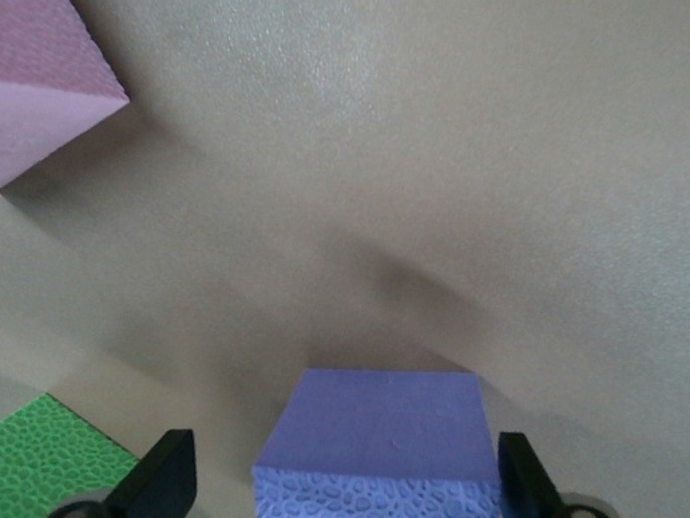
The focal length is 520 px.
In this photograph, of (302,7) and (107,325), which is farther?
(107,325)

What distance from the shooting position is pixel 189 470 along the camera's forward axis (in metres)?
0.151

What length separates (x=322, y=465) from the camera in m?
0.129

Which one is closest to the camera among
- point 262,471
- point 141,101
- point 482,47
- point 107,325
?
point 262,471

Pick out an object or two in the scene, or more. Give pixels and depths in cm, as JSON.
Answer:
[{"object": "purple block", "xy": [381, 467], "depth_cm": 12.7}, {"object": "green block", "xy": [27, 462], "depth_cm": 18.0}]

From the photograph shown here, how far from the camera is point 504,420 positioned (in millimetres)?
178

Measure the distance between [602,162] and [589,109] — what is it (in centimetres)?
1.7

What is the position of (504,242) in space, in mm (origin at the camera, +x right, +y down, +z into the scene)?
(52, -5, 164)

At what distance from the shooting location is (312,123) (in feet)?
0.545

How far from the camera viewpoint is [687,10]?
5.57 inches

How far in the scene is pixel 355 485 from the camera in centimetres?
12.4

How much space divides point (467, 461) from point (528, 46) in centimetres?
11.9

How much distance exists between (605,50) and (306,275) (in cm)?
11.5

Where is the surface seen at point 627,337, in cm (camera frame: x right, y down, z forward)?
(9.3, 2.6, 16.4)

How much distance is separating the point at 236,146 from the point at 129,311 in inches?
2.86

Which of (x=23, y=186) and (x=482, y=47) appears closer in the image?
(x=482, y=47)

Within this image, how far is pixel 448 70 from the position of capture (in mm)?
156

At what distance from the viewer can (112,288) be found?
19.0 centimetres
